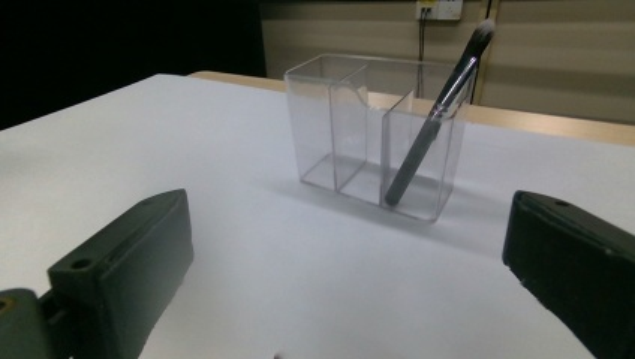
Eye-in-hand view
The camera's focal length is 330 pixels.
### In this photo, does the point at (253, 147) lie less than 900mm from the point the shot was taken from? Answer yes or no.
Yes

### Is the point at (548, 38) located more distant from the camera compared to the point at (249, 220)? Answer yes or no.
Yes

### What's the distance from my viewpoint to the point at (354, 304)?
Roughly 195mm

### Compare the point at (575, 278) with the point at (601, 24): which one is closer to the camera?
The point at (575, 278)

